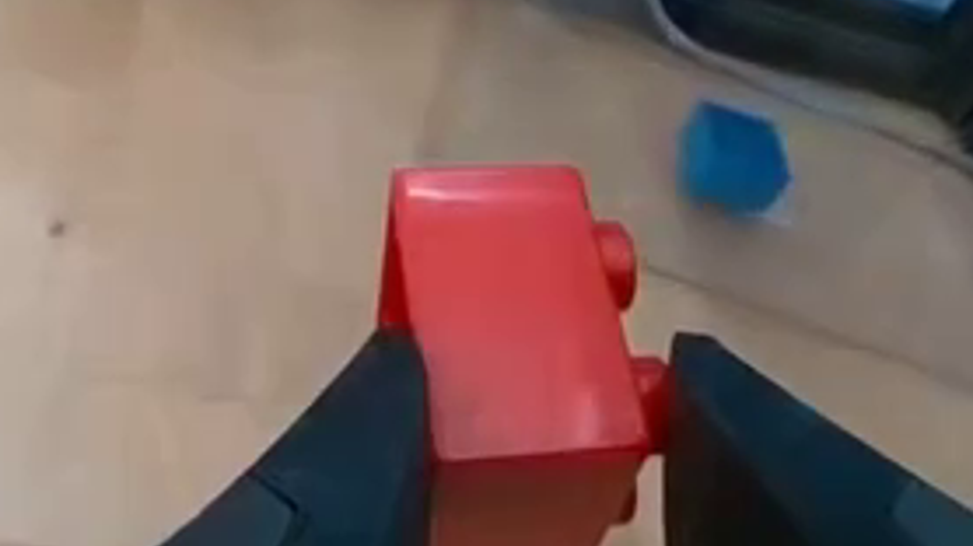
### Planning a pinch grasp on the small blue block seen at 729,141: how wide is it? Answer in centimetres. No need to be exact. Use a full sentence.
The small blue block seen at 729,141 has a width of 4 centimetres.

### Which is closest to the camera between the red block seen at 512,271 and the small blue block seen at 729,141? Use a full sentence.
Of the red block seen at 512,271 and the small blue block seen at 729,141, nearest the camera position is the red block.

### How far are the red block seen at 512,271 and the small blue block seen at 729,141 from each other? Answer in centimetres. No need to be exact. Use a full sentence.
A straight line from the red block seen at 512,271 to the small blue block seen at 729,141 would be 32 centimetres long.

